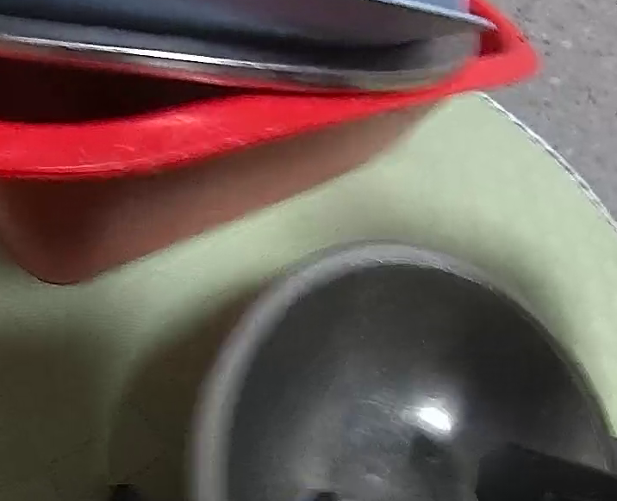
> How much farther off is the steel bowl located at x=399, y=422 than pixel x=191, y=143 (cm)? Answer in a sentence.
That's about 5.5 cm.
